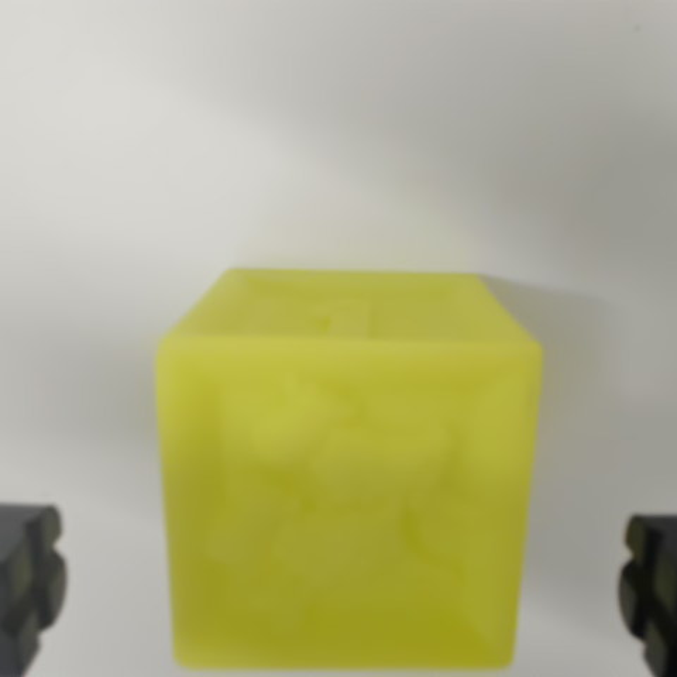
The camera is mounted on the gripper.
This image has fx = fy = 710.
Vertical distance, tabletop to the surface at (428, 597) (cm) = 5.1
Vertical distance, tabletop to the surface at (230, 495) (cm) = 5.0
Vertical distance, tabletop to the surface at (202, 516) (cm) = 5.0
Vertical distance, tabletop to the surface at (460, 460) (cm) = 5.0
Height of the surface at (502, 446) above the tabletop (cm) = 5.0
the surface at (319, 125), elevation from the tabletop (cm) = 0.0
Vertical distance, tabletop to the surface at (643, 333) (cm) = 0.0
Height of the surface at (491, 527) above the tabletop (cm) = 5.1
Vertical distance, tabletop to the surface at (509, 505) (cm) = 5.0
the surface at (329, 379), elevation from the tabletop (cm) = 5.0
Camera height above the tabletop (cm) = 14.7
